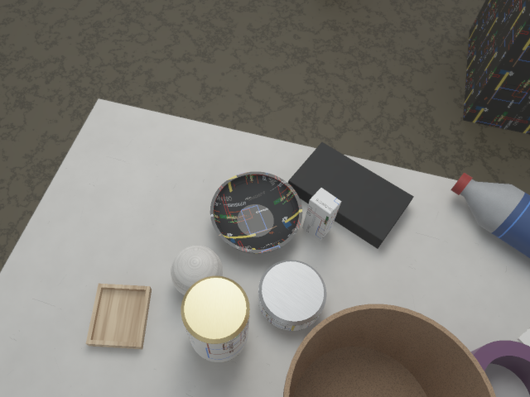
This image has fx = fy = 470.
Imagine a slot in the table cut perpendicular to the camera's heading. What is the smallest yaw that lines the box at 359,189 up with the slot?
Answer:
37°
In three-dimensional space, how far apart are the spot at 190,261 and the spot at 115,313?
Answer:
13 cm
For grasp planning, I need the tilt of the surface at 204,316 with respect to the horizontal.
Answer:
0°
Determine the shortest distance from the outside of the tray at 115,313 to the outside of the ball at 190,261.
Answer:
3 cm
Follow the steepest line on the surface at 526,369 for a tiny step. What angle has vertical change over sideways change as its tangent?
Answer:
90°
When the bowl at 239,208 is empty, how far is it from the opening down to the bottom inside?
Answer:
3 cm
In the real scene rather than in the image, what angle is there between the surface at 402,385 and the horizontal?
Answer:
0°
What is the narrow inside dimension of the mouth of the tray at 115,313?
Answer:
6 cm
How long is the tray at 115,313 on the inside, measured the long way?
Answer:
7 cm
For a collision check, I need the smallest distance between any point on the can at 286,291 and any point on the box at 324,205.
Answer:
5 cm
